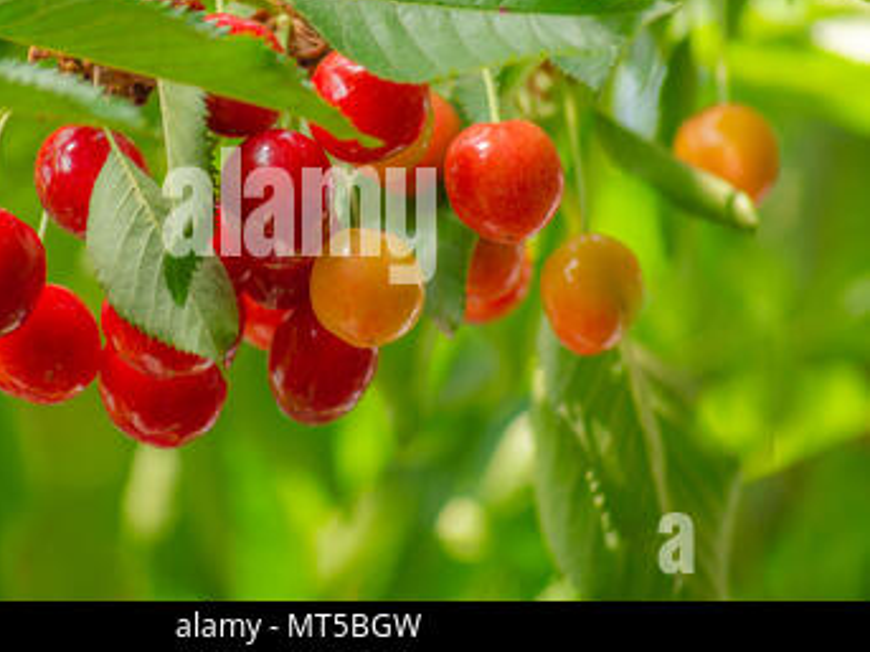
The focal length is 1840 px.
Prompt: Is the separation between the pale yellow-orange cherry seen at (x=366, y=287) and the camera under 20 cm? (Y/N)
Response: N

Prompt: Looking at this photo, would you say the point at (x=561, y=485) is nearer to the camera than the green leaf seen at (x=125, y=36)? (Y/N)
Response: N

Prompt: i need the depth for the hanging fruit cluster seen at (x=303, y=285)
Give it in cm. Round it. Number only.
Response: 31

Prompt: How far back from the lens is the point at (x=72, y=26), in cm? Round it. Number only.
Response: 26

Prompt: How far does the camera sit from the point at (x=546, y=90), in cm? Round it. Number only.
Response: 40

Prompt: In this photo, does the point at (x=8, y=1) lie less than 20 cm from the point the shot was taken from? (Y/N)
Response: N

